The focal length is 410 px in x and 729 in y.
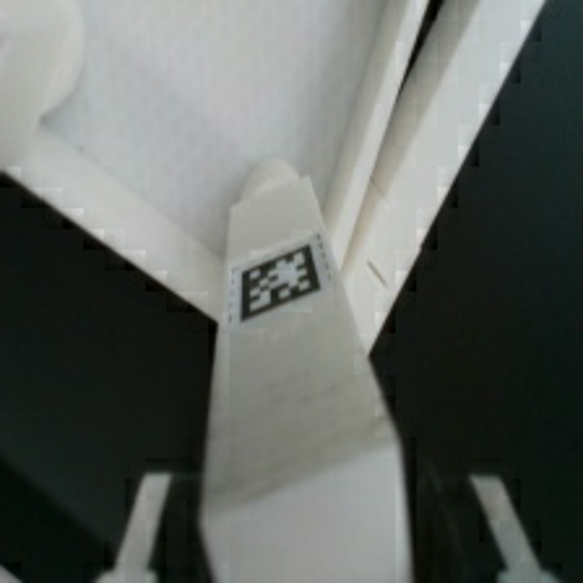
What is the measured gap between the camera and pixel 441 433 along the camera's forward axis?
8.97 inches

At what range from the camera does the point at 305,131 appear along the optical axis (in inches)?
7.23

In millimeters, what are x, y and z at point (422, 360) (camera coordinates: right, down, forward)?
(67, 22, 217)

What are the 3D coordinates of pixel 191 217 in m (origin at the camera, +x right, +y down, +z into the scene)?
(-0.047, -0.018, 0.186)

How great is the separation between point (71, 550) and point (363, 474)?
0.21 meters

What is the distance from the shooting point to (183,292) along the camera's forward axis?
6.47 inches

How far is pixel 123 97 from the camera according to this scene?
0.17 metres

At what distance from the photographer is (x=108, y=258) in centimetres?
18.8

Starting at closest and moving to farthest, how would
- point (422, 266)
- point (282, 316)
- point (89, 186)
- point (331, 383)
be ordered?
point (331, 383) → point (282, 316) → point (89, 186) → point (422, 266)

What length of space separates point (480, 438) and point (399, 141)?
0.12 m

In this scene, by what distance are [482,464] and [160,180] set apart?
0.19m

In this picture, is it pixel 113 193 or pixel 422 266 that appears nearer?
pixel 113 193

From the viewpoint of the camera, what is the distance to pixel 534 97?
0.19 m

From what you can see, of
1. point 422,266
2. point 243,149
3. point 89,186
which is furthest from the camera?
point 422,266

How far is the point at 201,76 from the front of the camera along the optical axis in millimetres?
174

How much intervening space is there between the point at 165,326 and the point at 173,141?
0.05 m

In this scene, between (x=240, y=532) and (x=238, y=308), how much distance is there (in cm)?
4.5

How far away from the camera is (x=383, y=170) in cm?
17.3

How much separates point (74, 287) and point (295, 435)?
15.5 cm

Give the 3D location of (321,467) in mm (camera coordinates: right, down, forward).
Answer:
(4, 16, 66)

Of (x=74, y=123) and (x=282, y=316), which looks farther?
(x=74, y=123)

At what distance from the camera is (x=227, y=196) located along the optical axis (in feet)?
0.61

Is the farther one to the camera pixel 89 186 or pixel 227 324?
pixel 89 186
